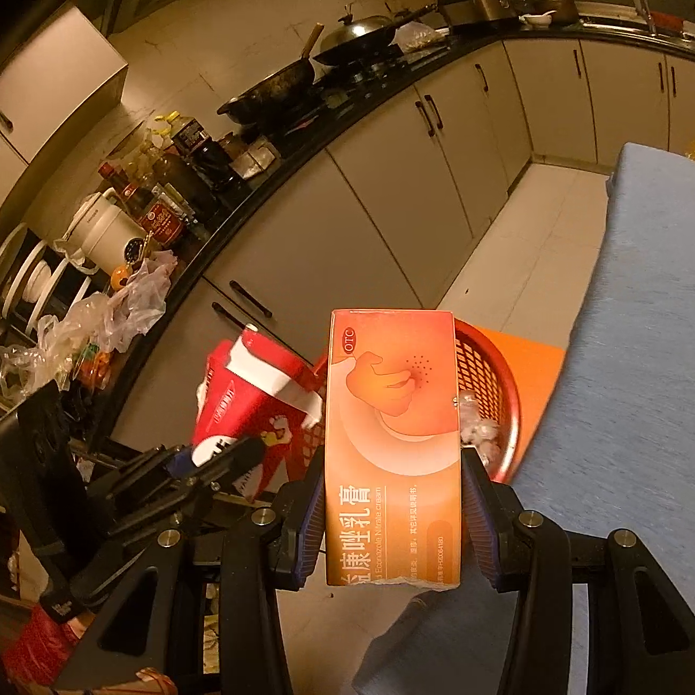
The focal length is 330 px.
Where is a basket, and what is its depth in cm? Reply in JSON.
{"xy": [499, 390], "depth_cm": 24.6}
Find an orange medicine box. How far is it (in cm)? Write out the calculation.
Pixel: (394, 443)
Endpoints: (325, 449), (460, 449)
Size in the image = 460 - 325 = 135 px
Real size ≈ 4.5 cm
Depth = focal length * real size / size in the image = 330 * 4.5 / 135 = 11.0 cm
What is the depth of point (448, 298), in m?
1.228
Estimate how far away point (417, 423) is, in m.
0.108
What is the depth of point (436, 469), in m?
0.104
